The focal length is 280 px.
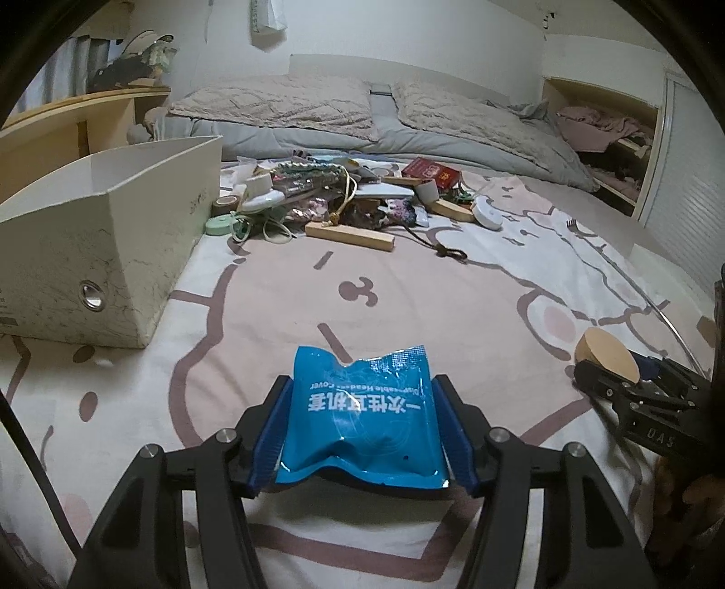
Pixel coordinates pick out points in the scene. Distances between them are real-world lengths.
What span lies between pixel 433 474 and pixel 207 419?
11.1 centimetres

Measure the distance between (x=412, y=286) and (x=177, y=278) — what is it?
213mm

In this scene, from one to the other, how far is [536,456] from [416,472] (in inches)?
1.71

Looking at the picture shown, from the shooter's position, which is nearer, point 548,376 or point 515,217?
point 548,376

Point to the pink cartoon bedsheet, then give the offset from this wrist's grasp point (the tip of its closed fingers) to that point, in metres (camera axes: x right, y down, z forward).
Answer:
(408, 295), offset (0.039, -0.047, 0.088)

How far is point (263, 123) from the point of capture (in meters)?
0.67

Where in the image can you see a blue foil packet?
(363, 417)

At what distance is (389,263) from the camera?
0.26 metres

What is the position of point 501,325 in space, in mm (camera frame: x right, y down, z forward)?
(112, 11, 199)

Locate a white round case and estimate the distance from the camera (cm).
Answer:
(487, 215), 36.3 cm

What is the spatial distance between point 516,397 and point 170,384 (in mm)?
209

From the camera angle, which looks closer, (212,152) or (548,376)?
(548,376)

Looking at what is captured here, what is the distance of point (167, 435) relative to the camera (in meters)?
0.11

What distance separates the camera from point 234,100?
24.23 inches

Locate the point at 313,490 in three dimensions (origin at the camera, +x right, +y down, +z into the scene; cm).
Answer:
(-2.0, 7.9, 10.2)

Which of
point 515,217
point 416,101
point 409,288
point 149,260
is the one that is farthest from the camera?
point 416,101

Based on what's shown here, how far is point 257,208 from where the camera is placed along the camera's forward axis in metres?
0.27

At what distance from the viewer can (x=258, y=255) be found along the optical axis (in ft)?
0.83

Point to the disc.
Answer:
(607,356)

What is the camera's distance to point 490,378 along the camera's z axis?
15.8 cm

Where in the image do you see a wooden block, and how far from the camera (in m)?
(349, 236), 0.280 m

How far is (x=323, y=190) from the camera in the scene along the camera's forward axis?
0.30 metres

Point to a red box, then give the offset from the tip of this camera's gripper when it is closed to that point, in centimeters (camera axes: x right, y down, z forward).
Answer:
(431,172), offset (12.1, -26.9, 29.2)
